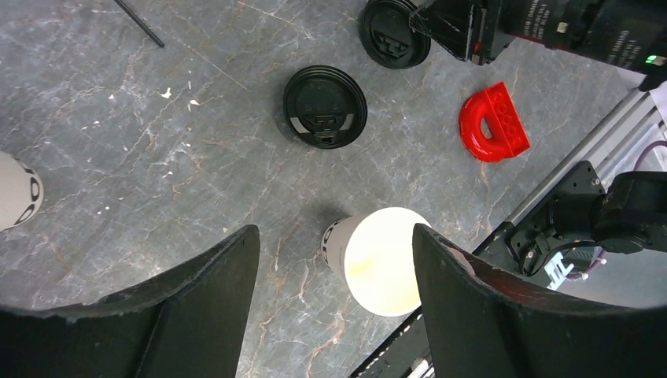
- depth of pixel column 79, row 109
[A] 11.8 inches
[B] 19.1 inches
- [A]
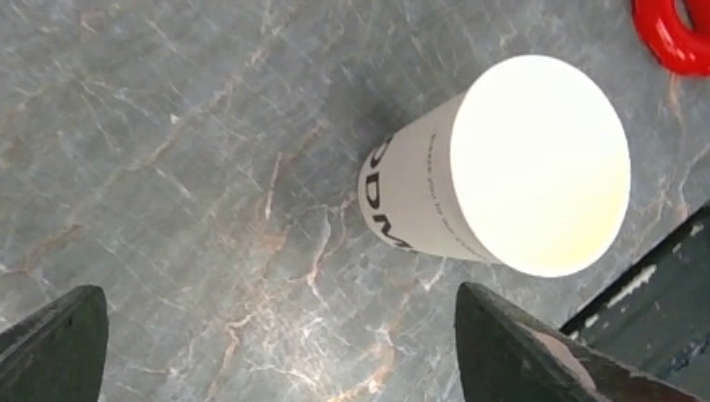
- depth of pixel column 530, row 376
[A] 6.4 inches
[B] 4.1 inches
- [B]
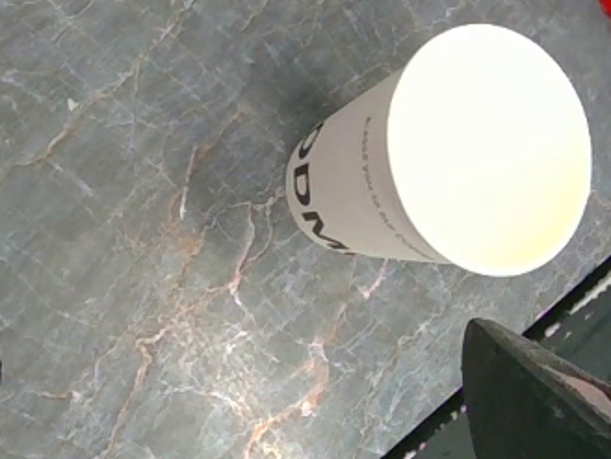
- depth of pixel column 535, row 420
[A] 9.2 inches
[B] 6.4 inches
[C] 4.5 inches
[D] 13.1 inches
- [C]
